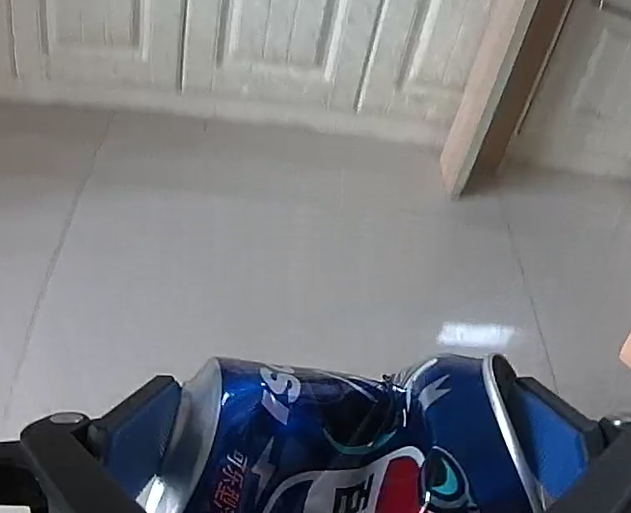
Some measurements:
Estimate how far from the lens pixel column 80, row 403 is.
Somewhere near 75.4 cm.
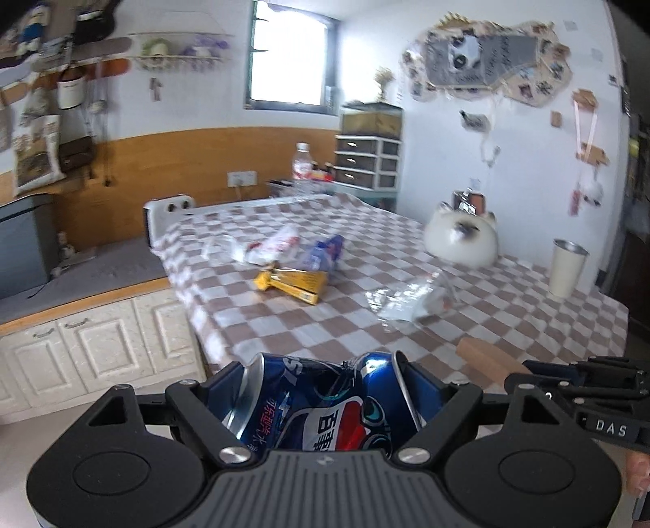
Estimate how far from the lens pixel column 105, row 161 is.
Somewhere near 111.7 cm.
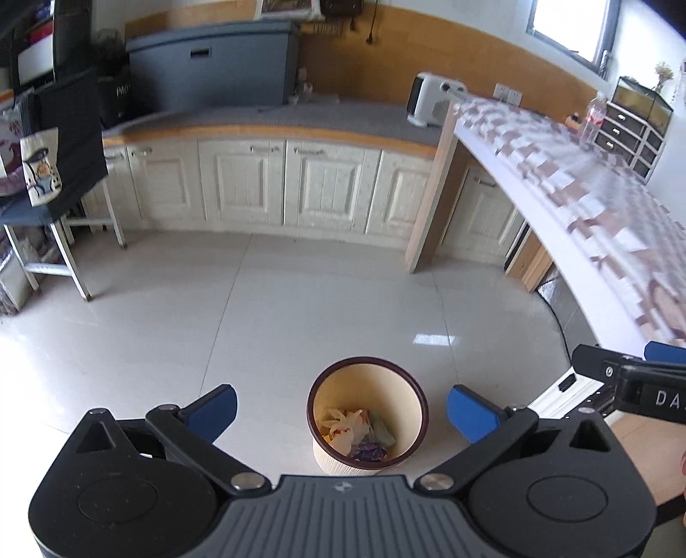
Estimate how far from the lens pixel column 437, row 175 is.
Somewhere near 100.2 cm.
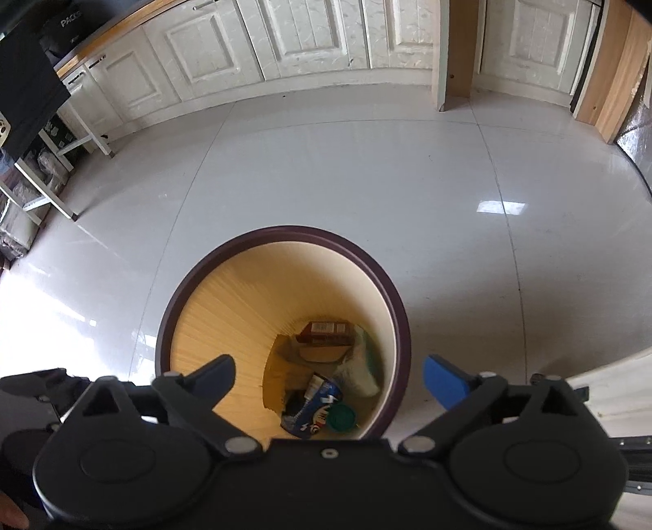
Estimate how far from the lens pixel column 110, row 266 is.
Somewhere near 69.1 cm.
